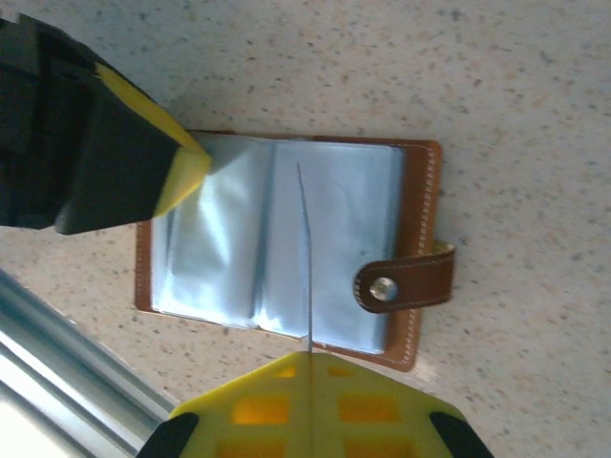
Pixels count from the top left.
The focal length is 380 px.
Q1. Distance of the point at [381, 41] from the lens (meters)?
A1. approximately 0.165 m

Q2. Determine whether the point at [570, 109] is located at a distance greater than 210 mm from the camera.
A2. no

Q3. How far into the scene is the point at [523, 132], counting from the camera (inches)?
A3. approximately 6.1 in

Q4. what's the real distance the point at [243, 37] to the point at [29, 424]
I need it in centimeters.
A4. approximately 30.9 cm

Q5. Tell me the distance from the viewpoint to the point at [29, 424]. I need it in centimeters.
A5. approximately 27.5 cm

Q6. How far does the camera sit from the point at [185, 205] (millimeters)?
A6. approximately 193 mm

